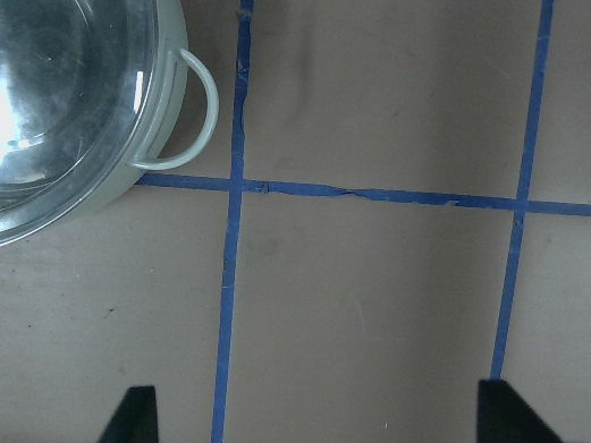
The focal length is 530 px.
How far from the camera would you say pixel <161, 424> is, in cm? 45.0
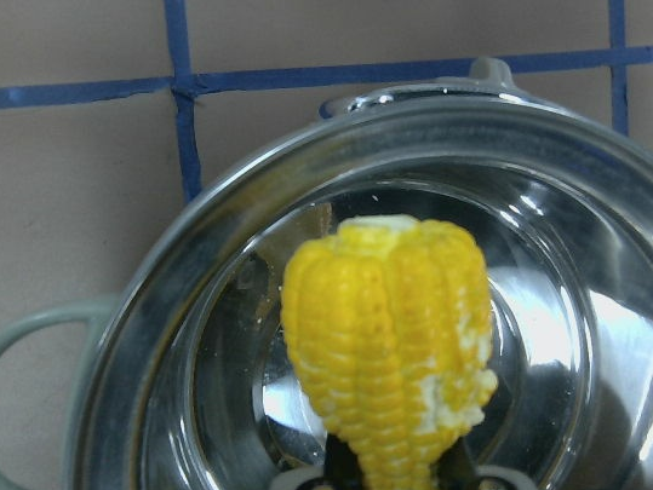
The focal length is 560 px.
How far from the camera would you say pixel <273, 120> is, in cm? 29.1
